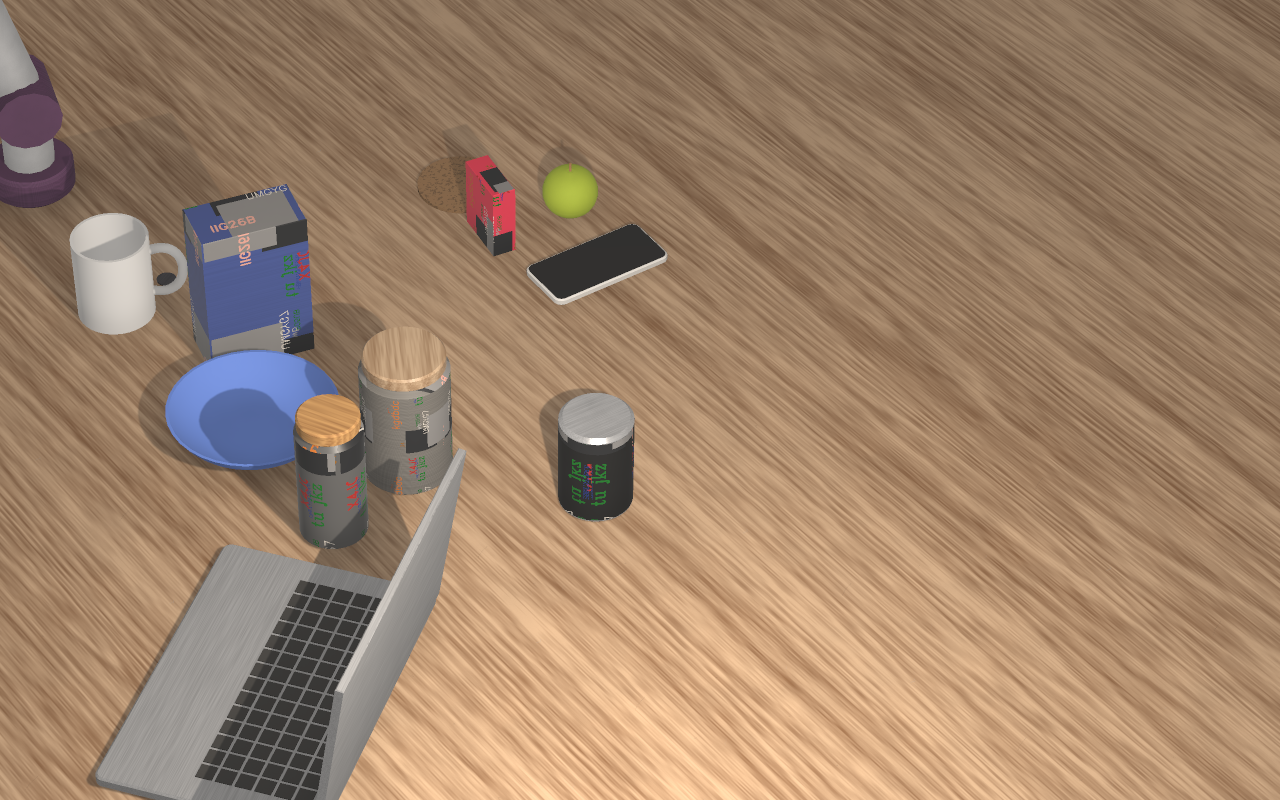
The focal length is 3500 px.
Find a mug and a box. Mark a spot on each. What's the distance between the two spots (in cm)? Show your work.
Mug: at (118, 272), depth ≈ 356.7 cm
Box: at (249, 274), depth ≈ 350.9 cm
Gap across the image ≈ 14.0 cm
Depth gap = 356.7 - 350.9 = 5.8 cm
Distance = √(gap across the image² + depth gap²) = √(14.0² + 5.8²) = 15.2 cm
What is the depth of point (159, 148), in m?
3.85
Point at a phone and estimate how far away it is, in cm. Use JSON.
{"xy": [596, 264], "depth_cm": 370.5}
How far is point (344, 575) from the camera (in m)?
3.35
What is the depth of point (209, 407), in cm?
352.5
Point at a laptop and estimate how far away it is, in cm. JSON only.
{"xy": [279, 673], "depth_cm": 324.7}
